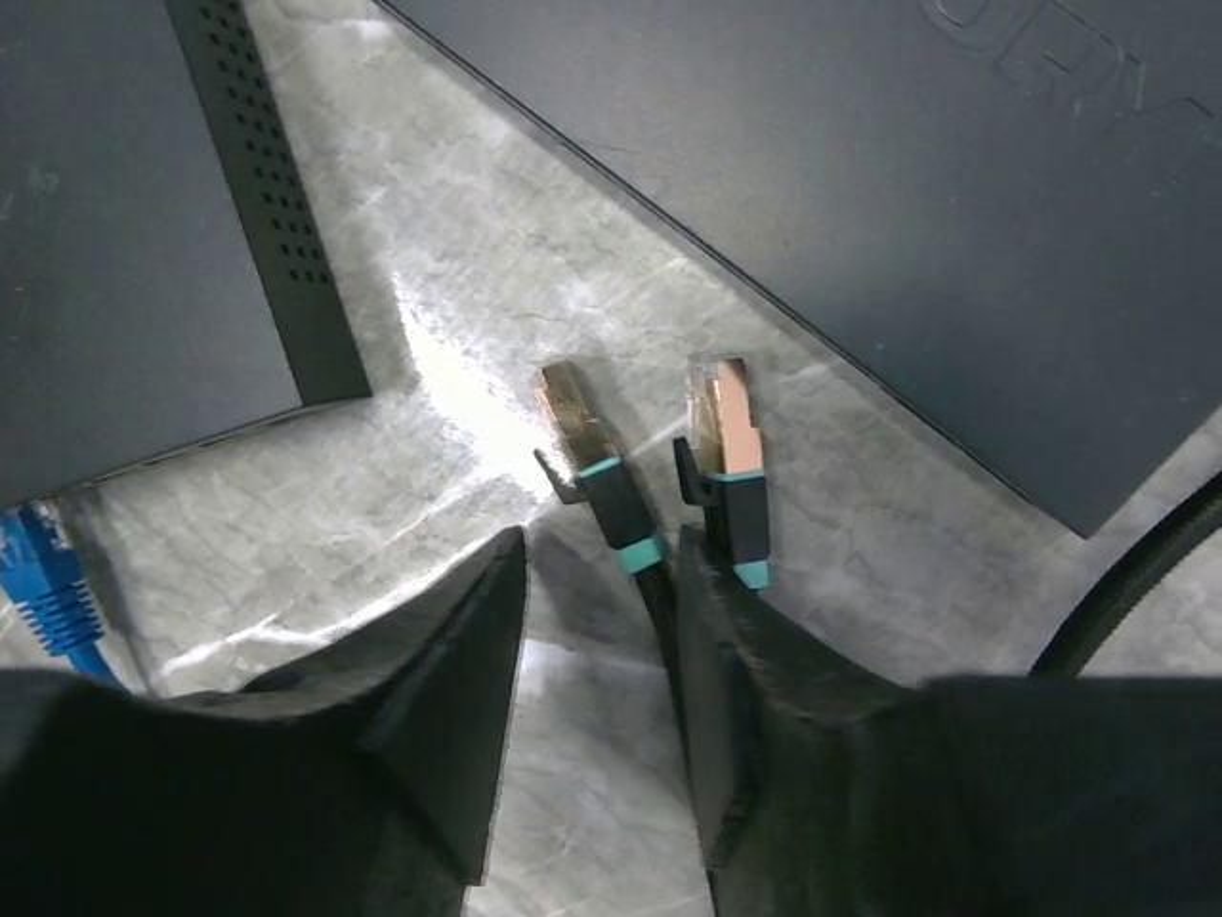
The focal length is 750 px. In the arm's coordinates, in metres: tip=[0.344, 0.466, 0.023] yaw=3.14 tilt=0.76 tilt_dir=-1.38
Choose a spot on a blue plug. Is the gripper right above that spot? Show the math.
Blue plug: at (41, 568)
Going straight down, the gripper lands at: (599, 546)
Offset right in the image ≈ -0.122 m
Offset up in the image ≈ -0.007 m
Image right, in the arm's axes = (cos(yaw), sin(yaw)) = (cos(3.14), sin(3.14)) = (-1.000, 0.002)
Image up, in the arm's axes = (-sin(yaw), cos(yaw)) = (-0.002, -1.000)
Move = offset right × image right + offset up × image up = -0.122 × (-1.000, 0.002) + (-0.007) × (-0.002, -1.000) = (0.122, 0.007) m
Target = tip + move = (0.344, 0.466) + (0.122, 0.007) = (0.466, 0.473) m
Length of the move = √(0.122² + 0.007²) = 0.122 m
Lined up (within 0.02 m)? 0.122 ≥ 0.02, so no
